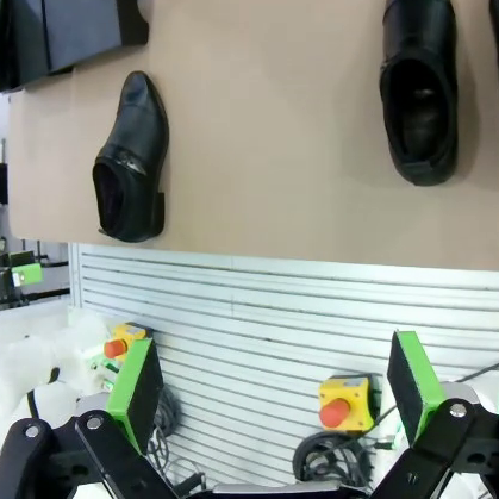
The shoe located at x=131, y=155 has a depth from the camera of 61.0 cm.
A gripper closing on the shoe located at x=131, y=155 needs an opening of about 10.3 cm.
